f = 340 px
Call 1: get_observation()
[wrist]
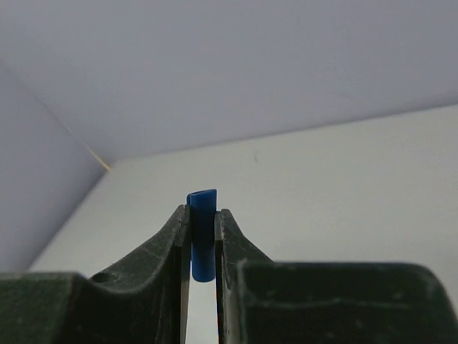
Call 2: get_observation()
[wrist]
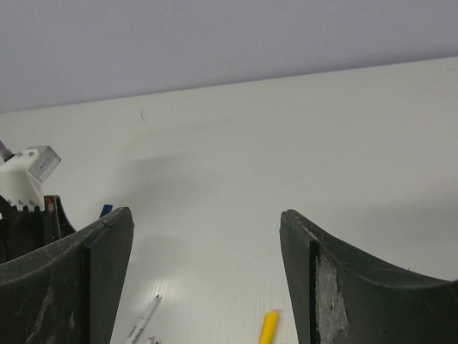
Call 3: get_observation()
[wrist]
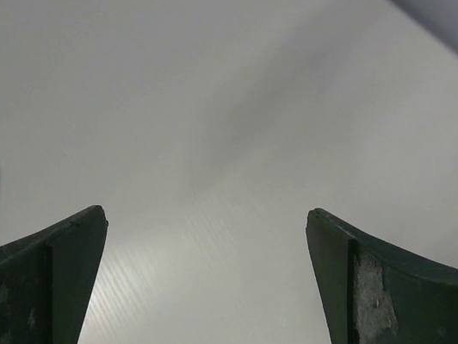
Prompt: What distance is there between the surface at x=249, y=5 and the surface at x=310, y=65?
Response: About 4.1 in.

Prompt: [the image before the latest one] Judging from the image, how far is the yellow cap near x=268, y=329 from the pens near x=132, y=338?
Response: About 6.5 in.

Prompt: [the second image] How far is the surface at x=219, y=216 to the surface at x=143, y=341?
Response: About 7.2 in.

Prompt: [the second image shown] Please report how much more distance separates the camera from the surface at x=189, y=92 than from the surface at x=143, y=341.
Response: About 9.8 in.

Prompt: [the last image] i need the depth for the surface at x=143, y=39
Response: About 15.3 in.

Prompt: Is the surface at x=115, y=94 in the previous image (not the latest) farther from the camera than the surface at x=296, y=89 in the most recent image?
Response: Yes.

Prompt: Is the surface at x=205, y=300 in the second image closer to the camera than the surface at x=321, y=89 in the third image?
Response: No.

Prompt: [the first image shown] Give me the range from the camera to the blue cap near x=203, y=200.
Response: About 5.7 in.

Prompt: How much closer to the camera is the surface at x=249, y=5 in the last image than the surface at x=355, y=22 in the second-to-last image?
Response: 6.3 in.

